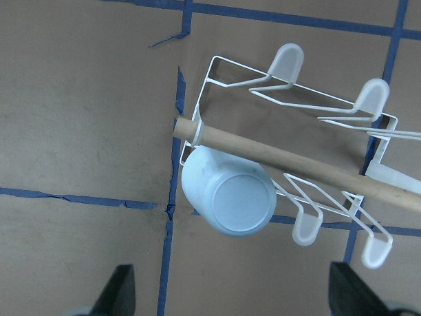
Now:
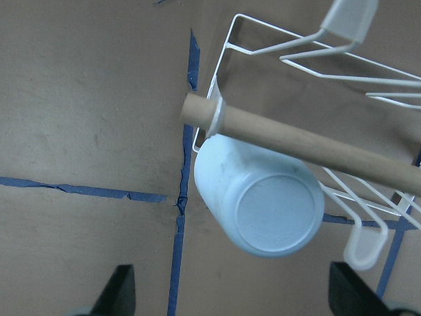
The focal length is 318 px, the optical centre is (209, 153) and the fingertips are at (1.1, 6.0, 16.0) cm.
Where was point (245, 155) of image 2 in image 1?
[219, 161]
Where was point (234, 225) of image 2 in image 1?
[211, 212]
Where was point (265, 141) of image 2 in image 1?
[231, 149]
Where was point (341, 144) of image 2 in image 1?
[282, 151]
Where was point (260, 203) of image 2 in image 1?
[230, 195]
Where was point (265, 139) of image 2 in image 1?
[231, 147]
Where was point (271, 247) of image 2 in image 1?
[238, 228]
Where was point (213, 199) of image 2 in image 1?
[196, 194]
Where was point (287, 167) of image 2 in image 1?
[248, 169]
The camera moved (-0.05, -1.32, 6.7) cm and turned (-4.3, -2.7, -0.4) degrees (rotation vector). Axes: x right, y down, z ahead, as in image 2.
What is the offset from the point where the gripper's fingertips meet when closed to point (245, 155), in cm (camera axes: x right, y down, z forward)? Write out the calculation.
Match in image 1: (219, 161)
Lens distortion: small
Without the rotation = (219, 161) rotated by (4.3, 2.7, 0.4) degrees = (234, 137)
Disparity in y = 137 - 155 = -18 px
Pixels from centre = 137 - 153 = -16 px
Depth = (focal length × move down - pixels from centre × move ahead) / disparity = (318 × (-1.32) - (-16) × 6.7) / (-18) = (-419.76 - (-107.2)) / (-18) = -312.56 / (-18) = 17.4 cm
Right of the camera = (x - centre x) × depth / focal length = (245 - 209) × 17.4 / 318 = 2.0 cm
Down from the camera = (y - centre y) × depth / focal length = (155 - 153) × 17.4 / 318 = 0.1 cm
From the fingertips = (right, down, depth) - fingertips = (2.0, 0.1, 17.4) - (1.1, 6.0, 16.0) = (0.9, -5.9, 1.4) cm
If I closed now, would that point be between the fingertips? no
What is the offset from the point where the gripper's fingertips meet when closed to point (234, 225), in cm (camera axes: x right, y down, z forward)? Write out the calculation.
Match in image 1: (211, 212)
Lens distortion: small
Without the rotation = (211, 212) rotated by (4.3, 2.7, 0.4) degrees = (226, 188)
Disparity in y = 188 - 225 = -37 px
Pixels from centre = 188 - 153 = 35 px
Depth = (focal length × move down - pixels from centre × move ahead) / disparity = (318 × (-1.32) - 35 × 6.7) / (-37) = (-419.76 - 234.5) / (-37) = -654.26 / (-37) = 17.7 cm
Right of the camera = (x - centre x) × depth / focal length = (234 - 209) × 17.7 / 318 = 1.4 cm
Down from the camera = (y - centre y) × depth / focal length = (225 - 153) × 17.7 / 318 = 4.0 cm
From the fingertips = (right, down, depth) - fingertips = (1.4, 4.0, 17.7) - (1.1, 6.0, 16.0) = (0.3, -2.0, 1.7) cm
If I closed now, would that point be between the fingertips? no
